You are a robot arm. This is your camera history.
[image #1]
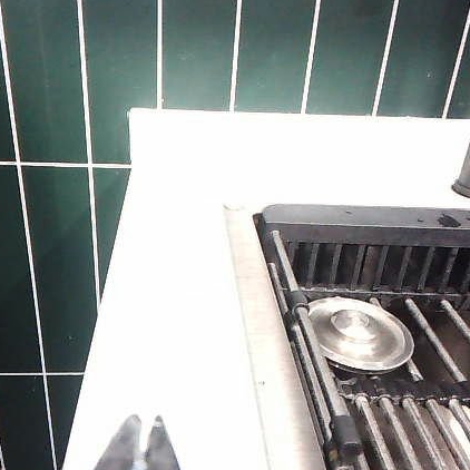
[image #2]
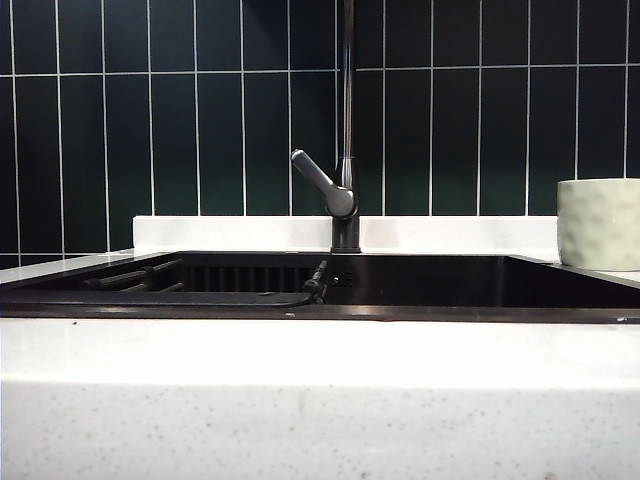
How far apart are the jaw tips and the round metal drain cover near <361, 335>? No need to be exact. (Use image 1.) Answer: It's 0.32 m.
